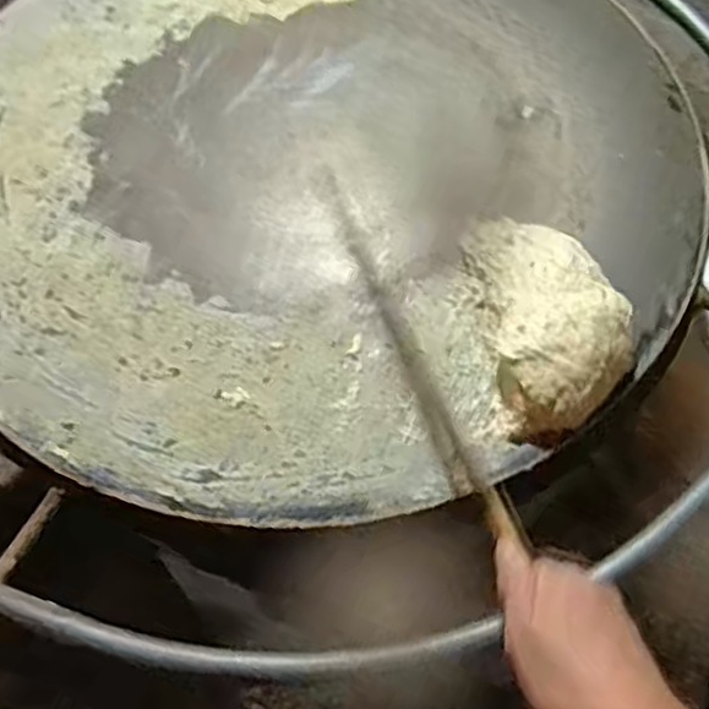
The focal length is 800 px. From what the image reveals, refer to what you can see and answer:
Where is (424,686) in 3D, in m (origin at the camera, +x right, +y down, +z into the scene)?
(0.109, 0.511, 1.224)

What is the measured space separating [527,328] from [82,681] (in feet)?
3.396

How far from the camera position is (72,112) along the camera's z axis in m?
0.697

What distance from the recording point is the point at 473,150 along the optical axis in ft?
2.164

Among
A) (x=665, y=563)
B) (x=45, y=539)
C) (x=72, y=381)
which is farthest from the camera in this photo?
(x=45, y=539)

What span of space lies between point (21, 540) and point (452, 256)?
35.9cm

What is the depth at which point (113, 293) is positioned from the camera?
610mm

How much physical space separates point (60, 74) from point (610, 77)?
18.85 inches

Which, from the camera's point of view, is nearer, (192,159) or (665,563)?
(192,159)

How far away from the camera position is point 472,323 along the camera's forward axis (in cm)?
57.9

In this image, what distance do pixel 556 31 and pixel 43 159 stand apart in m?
0.460

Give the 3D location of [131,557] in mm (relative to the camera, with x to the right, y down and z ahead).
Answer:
(-342, 315, 1277)

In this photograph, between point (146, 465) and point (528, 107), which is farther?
point (528, 107)

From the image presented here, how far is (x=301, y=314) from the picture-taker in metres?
0.590

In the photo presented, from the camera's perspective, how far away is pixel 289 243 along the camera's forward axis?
617 millimetres

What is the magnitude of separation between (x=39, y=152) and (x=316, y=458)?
0.353 metres

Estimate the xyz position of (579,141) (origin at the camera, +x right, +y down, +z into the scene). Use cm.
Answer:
(19.1, -18.0, 66.2)

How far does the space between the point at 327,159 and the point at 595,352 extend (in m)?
0.274

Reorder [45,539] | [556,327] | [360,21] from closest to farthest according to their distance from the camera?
[556,327] < [360,21] < [45,539]

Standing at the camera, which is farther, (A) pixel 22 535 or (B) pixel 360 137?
(B) pixel 360 137

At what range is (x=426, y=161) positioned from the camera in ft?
2.146

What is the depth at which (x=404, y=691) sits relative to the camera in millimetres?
1225

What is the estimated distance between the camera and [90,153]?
2.207ft
